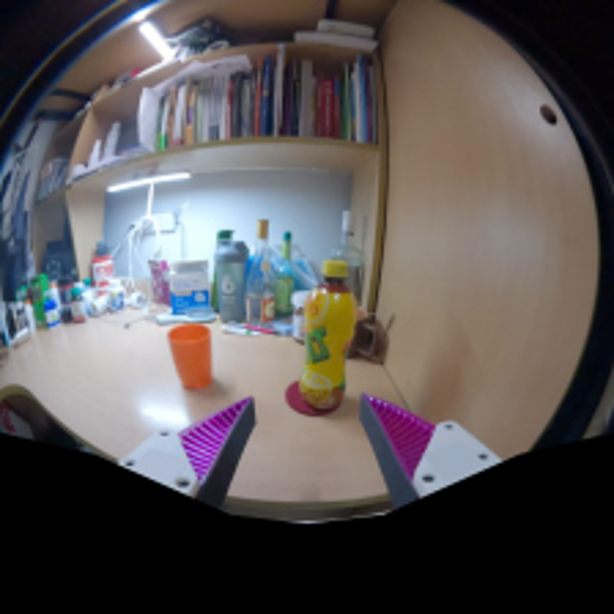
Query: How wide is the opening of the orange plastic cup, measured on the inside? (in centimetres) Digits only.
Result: 6.6
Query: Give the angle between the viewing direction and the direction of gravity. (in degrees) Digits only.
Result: 72
